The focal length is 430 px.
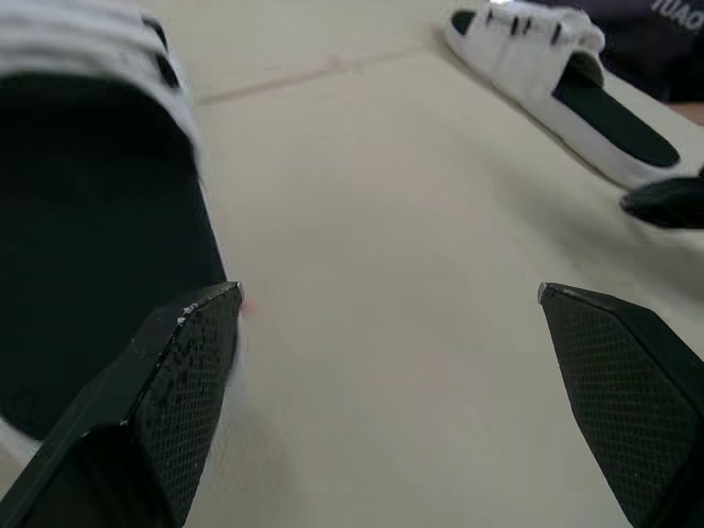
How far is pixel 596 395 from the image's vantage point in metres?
0.078

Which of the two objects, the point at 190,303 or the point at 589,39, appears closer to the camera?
the point at 190,303

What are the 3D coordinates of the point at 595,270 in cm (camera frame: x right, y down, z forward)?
(15.6, 0.3, 27.7)

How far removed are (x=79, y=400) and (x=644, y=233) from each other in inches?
14.68

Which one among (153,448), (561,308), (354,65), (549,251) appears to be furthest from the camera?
(354,65)

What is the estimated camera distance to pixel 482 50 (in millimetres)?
406

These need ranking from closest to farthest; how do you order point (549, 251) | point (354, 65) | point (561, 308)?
point (561, 308)
point (549, 251)
point (354, 65)

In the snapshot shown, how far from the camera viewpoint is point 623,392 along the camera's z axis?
7.0 cm

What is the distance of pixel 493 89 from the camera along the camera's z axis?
42.2 cm

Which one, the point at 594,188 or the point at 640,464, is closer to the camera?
the point at 640,464

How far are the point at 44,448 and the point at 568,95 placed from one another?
434mm

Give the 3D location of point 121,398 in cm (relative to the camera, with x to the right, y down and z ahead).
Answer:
(-3.0, 1.8, 5.6)

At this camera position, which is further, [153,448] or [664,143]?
[664,143]

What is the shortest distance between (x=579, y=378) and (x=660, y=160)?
1.144 ft

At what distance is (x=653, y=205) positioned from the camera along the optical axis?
25.4 cm

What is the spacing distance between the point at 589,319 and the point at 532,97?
360 millimetres

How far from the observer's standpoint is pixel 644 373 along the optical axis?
6.5cm

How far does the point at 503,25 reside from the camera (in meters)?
0.389

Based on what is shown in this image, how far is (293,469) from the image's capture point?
0.140 m

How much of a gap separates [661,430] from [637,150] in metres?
0.362

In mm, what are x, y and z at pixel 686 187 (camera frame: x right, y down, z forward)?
(191, -44, 245)

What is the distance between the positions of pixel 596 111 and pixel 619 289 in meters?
0.188

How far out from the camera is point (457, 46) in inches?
16.79
